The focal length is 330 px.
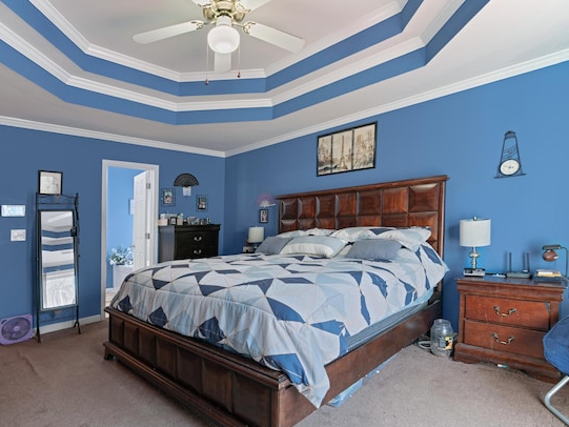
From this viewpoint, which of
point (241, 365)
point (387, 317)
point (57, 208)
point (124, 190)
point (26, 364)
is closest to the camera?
point (241, 365)

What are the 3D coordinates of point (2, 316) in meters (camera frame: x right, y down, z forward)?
(-3.23, 1.17, 3.62)

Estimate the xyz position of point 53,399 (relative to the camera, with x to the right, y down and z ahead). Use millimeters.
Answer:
(-1640, 1315, 2251)

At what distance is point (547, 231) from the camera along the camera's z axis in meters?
2.91

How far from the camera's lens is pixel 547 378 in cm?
256

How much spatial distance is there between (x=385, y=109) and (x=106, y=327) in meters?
4.31

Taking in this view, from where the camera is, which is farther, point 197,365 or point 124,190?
point 124,190

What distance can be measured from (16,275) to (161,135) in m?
2.50

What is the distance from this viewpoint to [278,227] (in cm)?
502

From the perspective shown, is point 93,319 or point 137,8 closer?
point 137,8

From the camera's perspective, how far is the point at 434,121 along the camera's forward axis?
3583 millimetres

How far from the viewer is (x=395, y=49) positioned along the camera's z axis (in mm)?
3121

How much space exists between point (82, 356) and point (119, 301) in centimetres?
86

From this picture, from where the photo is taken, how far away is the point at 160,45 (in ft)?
10.4

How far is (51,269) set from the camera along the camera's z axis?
3.89 m

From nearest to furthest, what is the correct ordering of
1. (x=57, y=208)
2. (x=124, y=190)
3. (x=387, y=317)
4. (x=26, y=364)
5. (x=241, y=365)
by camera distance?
(x=241, y=365), (x=387, y=317), (x=26, y=364), (x=57, y=208), (x=124, y=190)

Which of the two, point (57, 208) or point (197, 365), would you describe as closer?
point (197, 365)

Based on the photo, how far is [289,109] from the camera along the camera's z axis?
405 cm

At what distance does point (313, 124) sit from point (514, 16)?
250 cm

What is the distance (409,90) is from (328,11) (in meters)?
1.23

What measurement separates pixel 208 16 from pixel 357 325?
2281 millimetres

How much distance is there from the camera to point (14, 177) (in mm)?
3773

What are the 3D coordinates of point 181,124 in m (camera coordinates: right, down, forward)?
(-1.34, -1.15, 4.23)
